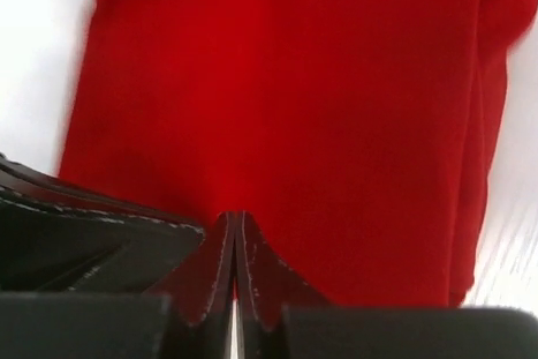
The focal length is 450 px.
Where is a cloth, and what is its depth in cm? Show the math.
Location: (295, 61)
Opposite edges: (83, 60), (503, 100)
Size in the image = √((503 − 83)² + (100 − 60)²) = 422 px
Physical size ≈ 20.9 cm
Distance = focal length × physical size ÷ size in the image = 450 × 20.9 ÷ 422 = 22.3 cm
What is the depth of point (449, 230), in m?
0.19
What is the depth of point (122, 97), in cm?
23.3
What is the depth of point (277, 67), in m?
0.22
